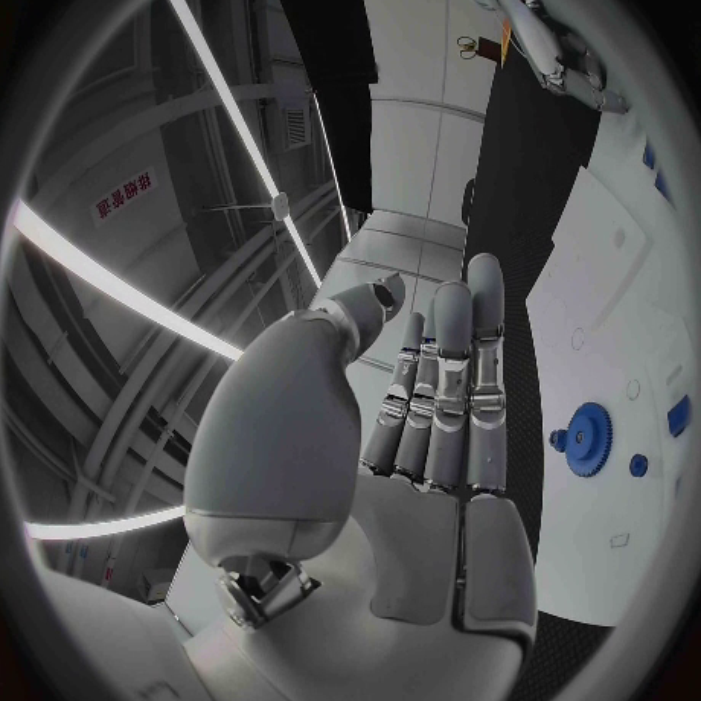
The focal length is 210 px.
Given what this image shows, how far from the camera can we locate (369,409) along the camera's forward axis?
1072 millimetres

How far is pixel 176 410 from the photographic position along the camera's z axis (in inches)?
60.79

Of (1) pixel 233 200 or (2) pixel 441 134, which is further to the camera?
(1) pixel 233 200

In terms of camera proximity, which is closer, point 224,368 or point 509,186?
point 509,186

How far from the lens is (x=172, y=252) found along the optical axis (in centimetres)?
150.0

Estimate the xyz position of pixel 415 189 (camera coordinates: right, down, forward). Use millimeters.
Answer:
(548, -1095, 1526)

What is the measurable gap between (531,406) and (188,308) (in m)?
2.080

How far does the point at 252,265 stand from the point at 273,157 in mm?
1554

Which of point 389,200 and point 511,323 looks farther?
point 389,200

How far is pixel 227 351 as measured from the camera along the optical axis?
1.480m

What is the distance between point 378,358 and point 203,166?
2567 millimetres

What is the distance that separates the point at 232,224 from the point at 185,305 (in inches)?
46.17

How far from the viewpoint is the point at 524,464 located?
0.182m

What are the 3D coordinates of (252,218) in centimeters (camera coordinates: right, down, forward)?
(-128.0, -138.3, 234.5)

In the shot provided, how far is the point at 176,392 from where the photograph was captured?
1.702m

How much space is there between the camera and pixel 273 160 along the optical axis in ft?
7.948

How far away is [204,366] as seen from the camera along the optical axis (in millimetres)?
1790
